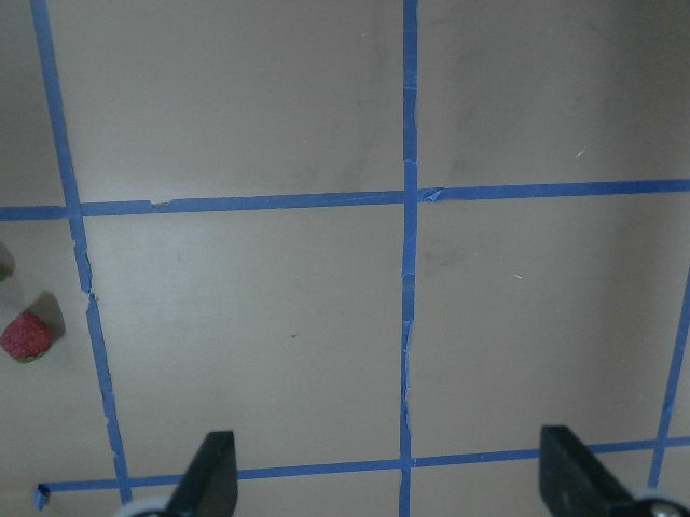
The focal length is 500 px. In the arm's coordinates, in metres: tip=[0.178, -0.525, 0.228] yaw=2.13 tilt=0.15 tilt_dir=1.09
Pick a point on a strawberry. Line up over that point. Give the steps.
Strawberry: at (25, 339)
Where the gripper would land: (342, 268)
Error right in the picture ≈ -0.226 m
Error up in the picture ≈ -0.035 m
Picture right, in the arm's axes = (cos(yaw), sin(yaw)) = (cos(2.13), sin(2.13)) = (-0.531, 0.848)
Picture up, in the arm's axes = (-sin(yaw), cos(yaw)) = (-0.848, -0.531)
Move = error right × picture right + error up × picture up = -0.226 × (-0.531, 0.848) + (-0.035) × (-0.848, -0.531) = (0.150, -0.173) m
Target = tip + move = (0.178, -0.525) + (0.150, -0.173) = (0.328, -0.698) m
Length of the move = √(0.150² + (-0.173)²) = 0.229 m
Lined up to begin with (within 0.02 m)? 0.229 ≥ 0.02, so no
